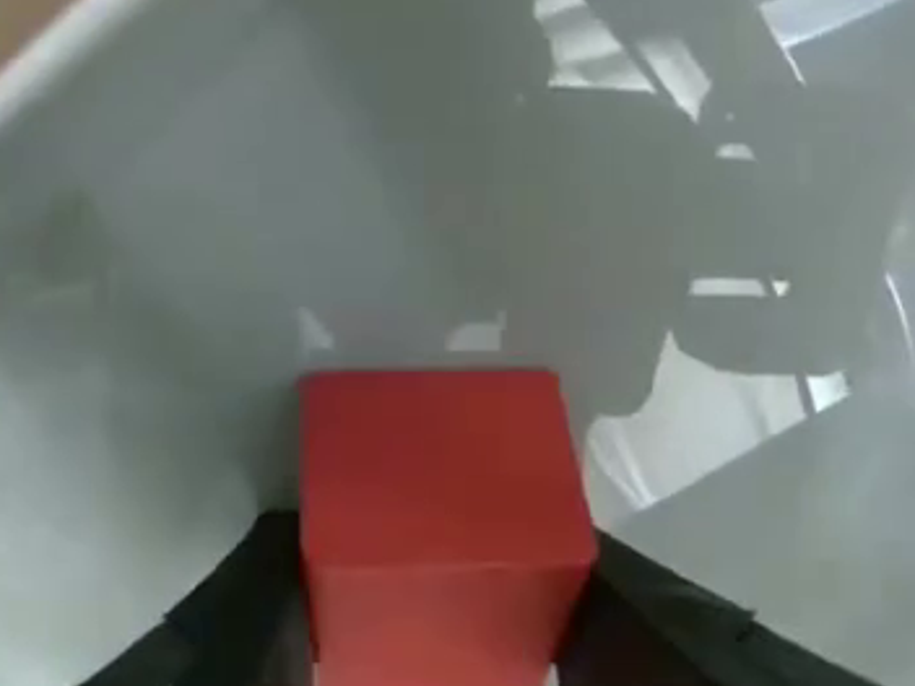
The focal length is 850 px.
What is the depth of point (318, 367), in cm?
10.1
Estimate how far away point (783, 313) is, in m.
0.096
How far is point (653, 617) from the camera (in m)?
0.076
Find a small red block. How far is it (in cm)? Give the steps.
Pixel: (438, 520)
Edge pixels: (305, 566), (588, 566)
Size in the image = 588 - 305 = 283 px
Real size ≈ 2.9 cm
Distance = focal length * real size / size in the image = 850 * 2.9 / 283 = 8.7 cm
